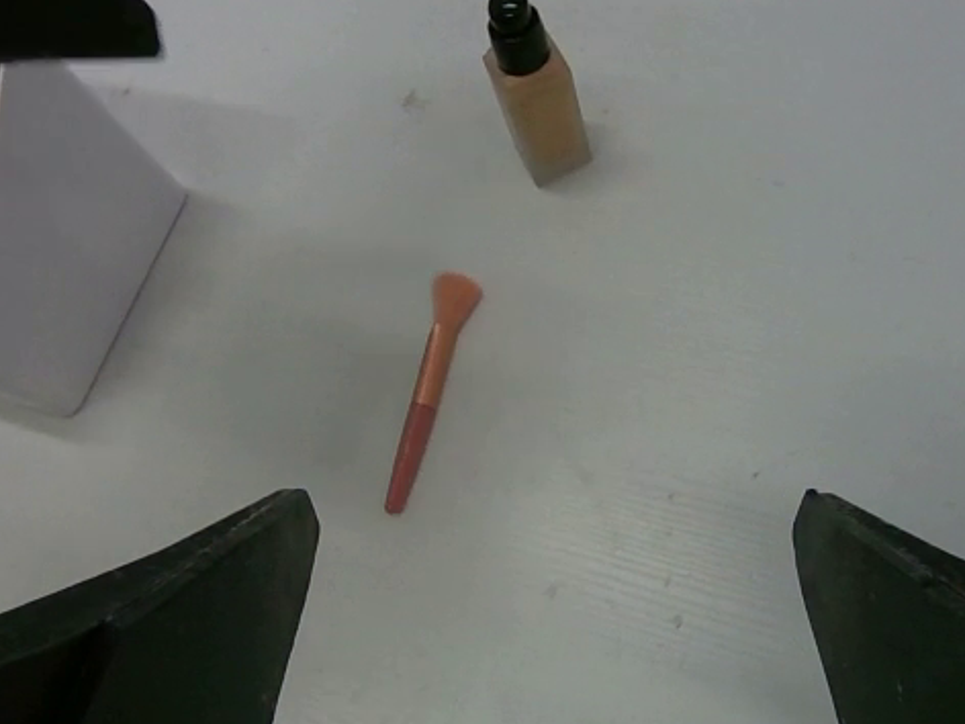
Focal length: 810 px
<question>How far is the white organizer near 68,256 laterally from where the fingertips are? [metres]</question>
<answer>left by 0.229</answer>
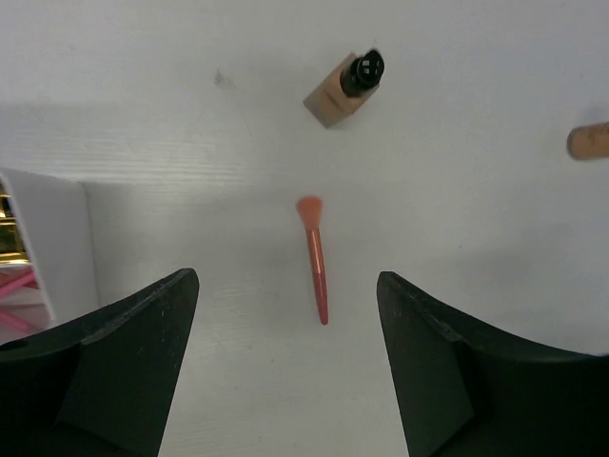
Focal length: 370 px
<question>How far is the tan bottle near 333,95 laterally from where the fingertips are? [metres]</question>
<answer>right by 0.029</answer>
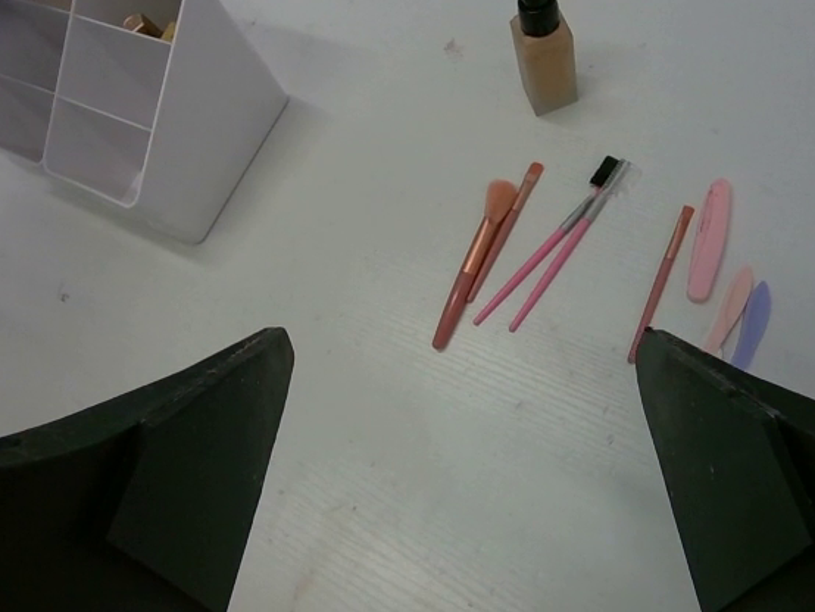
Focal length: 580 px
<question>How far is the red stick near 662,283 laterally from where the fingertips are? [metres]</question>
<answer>right by 0.118</answer>
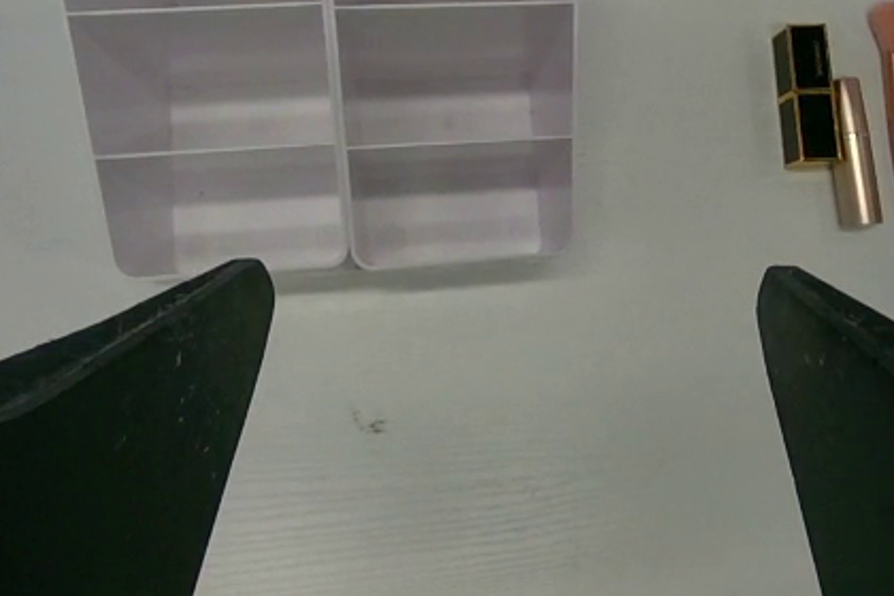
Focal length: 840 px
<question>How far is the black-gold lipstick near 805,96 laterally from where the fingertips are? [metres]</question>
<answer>right by 0.139</answer>
